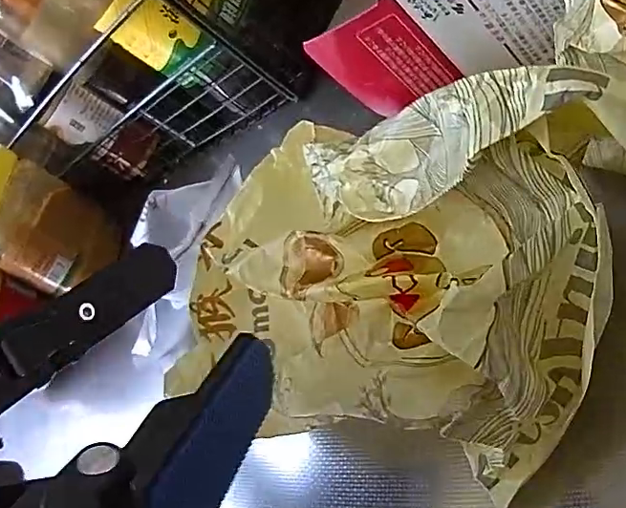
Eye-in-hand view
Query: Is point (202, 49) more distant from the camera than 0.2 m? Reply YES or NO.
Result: YES
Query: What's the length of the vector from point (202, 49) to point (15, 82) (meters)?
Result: 0.150 m
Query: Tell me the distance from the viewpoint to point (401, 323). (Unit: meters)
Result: 0.122 m
